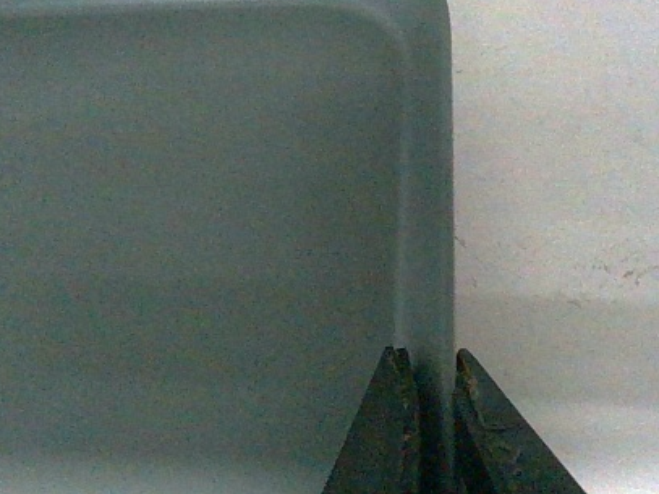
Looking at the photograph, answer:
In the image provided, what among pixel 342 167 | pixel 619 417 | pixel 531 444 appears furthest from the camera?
pixel 342 167

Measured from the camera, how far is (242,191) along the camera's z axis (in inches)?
5.12

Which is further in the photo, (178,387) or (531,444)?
(178,387)

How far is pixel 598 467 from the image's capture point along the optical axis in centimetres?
10.2

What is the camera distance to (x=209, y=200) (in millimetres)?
130

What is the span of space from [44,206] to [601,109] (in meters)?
0.119

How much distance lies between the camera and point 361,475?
0.238 feet

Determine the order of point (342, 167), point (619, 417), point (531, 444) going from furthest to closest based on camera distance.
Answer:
point (342, 167)
point (619, 417)
point (531, 444)

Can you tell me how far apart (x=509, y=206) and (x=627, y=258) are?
0.024 m

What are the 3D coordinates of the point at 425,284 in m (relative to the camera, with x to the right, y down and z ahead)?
(0.016, 0.006, 0.110)

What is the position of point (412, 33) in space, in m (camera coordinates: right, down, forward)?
(0.018, -0.048, 0.141)

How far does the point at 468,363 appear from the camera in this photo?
91mm

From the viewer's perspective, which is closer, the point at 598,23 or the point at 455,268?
the point at 455,268

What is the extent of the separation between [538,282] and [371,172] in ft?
0.124

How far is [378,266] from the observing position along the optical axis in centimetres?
11.6

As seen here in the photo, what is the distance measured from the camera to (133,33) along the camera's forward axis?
156 mm

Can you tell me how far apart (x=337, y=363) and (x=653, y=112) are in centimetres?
8.5

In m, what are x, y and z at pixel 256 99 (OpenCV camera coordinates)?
(-0.016, -0.032, 0.141)

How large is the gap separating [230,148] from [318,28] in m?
0.037

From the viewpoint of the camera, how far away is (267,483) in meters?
0.103

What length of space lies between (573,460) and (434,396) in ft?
0.107

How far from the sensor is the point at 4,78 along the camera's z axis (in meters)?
0.156

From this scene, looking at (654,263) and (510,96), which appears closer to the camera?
(654,263)
